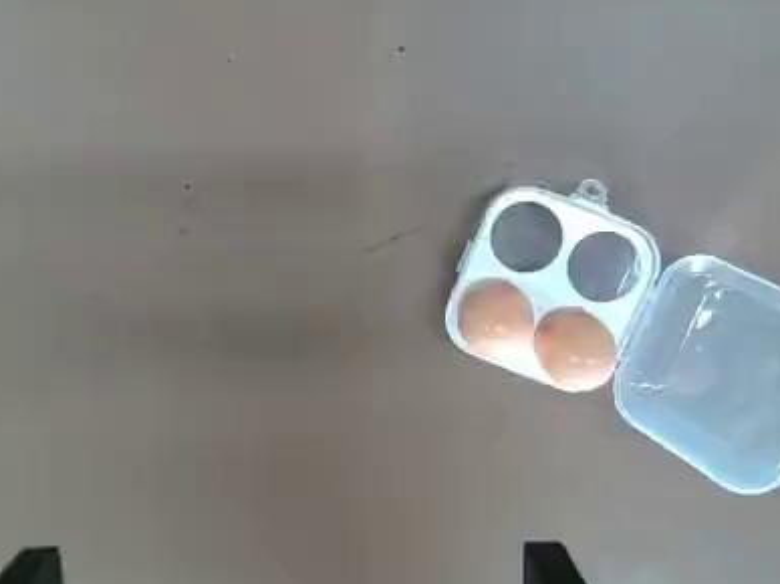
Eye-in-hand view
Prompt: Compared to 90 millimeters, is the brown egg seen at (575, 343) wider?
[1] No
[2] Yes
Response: 1

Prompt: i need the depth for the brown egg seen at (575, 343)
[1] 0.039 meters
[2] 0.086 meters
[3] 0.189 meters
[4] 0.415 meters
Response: 4

